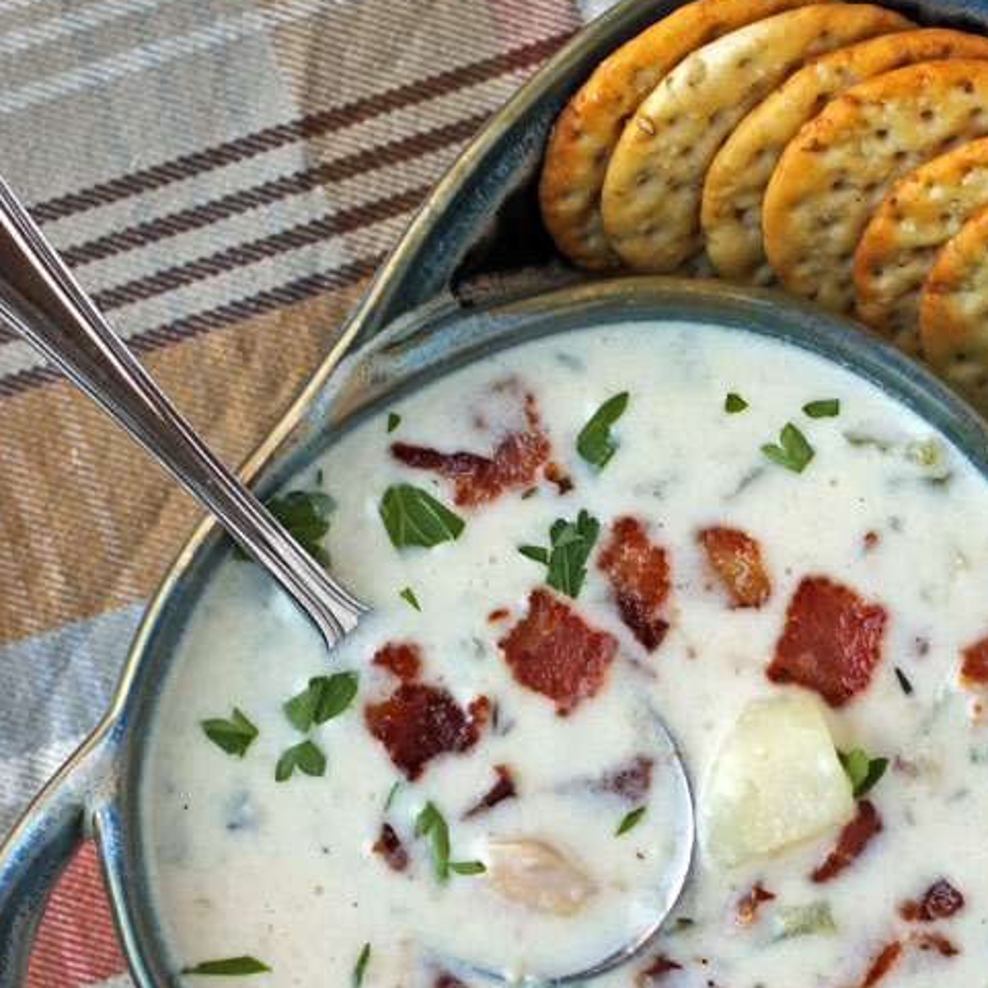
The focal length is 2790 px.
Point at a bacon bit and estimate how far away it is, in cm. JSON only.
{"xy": [491, 469], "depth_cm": 43.0}
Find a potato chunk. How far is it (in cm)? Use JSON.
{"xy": [773, 781], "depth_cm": 42.1}
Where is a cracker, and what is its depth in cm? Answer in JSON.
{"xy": [966, 196], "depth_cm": 43.0}
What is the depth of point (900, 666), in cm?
42.7
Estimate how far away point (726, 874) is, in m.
0.428
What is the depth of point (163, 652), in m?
0.427
